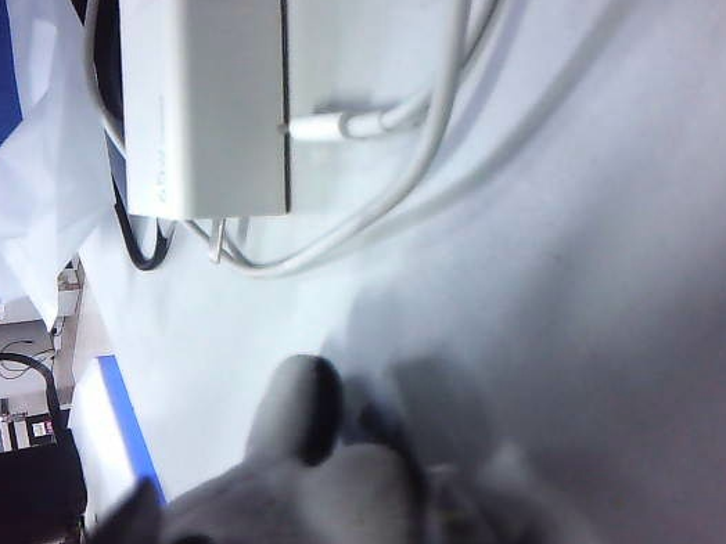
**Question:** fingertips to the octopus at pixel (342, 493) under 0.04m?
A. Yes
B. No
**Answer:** A

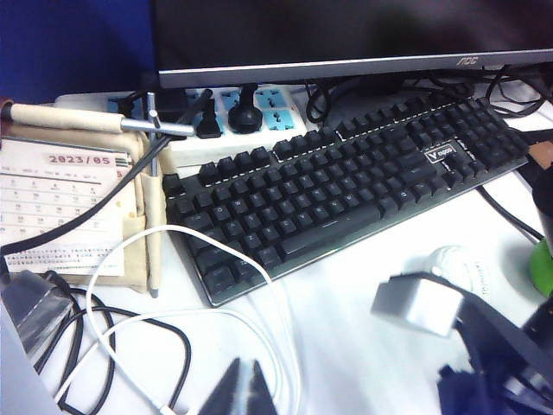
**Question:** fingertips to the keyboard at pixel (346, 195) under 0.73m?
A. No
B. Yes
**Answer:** B

